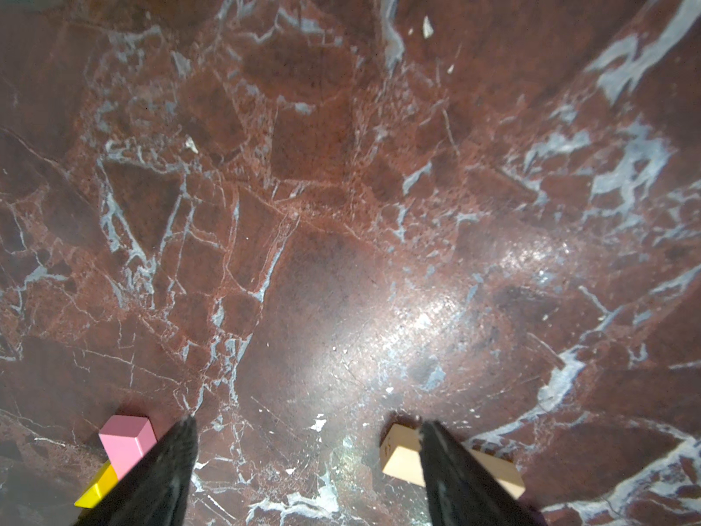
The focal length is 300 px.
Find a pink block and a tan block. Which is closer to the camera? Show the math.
Pink block: at (126, 435), depth ≈ 20.3 cm
Tan block: at (400, 446), depth ≈ 16.9 cm
Comparison: 16.9 < 20.3
Closer: tan block
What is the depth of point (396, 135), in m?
0.12
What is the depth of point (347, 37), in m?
0.11
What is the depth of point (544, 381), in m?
0.16
